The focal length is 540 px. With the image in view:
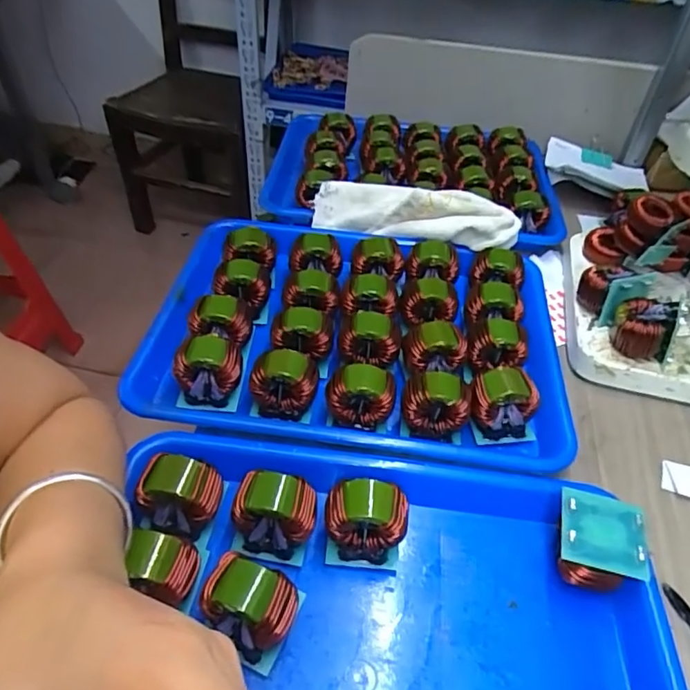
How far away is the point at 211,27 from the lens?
1.772 meters

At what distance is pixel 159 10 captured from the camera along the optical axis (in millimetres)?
1881

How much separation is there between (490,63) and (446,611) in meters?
0.661

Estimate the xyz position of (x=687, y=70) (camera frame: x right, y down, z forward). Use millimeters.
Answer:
(400, -320, 628)

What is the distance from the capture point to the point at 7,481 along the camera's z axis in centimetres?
29.7

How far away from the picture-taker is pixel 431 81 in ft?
2.528

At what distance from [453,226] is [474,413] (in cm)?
20.6

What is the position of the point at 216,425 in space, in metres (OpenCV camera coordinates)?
(-0.090, 0.056, 0.375)

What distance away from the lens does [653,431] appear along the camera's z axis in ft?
1.399

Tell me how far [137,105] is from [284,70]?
0.438m

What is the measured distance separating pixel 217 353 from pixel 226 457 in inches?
2.97

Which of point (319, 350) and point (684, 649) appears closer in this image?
point (684, 649)

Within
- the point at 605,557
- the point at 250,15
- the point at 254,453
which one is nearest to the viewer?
the point at 605,557

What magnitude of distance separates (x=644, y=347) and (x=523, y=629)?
0.246 m

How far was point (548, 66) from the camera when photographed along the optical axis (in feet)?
2.245

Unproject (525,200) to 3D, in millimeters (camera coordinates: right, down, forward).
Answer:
(192, -153, 573)

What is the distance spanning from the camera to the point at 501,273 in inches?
19.02

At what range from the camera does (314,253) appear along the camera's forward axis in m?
0.488

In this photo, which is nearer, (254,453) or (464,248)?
(254,453)

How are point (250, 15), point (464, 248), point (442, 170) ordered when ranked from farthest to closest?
point (250, 15) → point (442, 170) → point (464, 248)

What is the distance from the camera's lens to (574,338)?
468 millimetres

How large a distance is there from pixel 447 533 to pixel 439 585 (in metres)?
0.036

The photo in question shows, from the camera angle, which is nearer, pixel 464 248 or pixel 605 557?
pixel 605 557
